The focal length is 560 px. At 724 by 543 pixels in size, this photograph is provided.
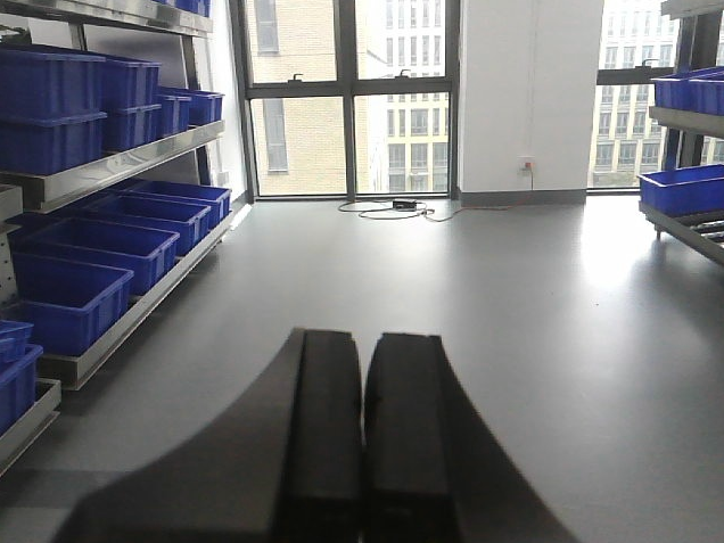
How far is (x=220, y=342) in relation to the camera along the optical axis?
2.126m

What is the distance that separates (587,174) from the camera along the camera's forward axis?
3.899 metres

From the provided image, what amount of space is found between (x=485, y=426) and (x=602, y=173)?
4.447 metres

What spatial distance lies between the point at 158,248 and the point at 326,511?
7.120 ft

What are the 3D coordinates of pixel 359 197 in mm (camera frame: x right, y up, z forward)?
(-16, 576, 4297)

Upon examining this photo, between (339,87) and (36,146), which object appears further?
(339,87)

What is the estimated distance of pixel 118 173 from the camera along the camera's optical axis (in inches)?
74.54

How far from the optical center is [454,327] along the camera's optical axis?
218.1 cm

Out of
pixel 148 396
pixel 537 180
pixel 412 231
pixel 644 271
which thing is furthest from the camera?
pixel 537 180

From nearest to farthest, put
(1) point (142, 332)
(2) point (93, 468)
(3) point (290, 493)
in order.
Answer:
(3) point (290, 493) < (2) point (93, 468) < (1) point (142, 332)

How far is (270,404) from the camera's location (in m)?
0.092

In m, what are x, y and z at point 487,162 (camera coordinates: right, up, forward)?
(0.881, 0.765, 3.888)

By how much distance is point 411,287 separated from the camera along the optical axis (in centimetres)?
257.2

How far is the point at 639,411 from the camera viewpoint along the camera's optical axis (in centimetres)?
165.5

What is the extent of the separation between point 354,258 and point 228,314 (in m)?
0.855

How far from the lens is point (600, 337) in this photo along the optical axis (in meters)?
2.074

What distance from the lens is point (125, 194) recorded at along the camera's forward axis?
272.0cm

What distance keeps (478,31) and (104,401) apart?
3163 millimetres

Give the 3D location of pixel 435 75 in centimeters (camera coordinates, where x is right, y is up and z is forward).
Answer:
(53.3, 141.4, 398.7)

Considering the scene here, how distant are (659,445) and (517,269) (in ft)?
4.355

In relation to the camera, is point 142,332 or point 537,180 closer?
point 142,332

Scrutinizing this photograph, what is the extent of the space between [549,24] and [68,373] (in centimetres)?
343.3

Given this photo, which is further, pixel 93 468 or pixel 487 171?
pixel 487 171
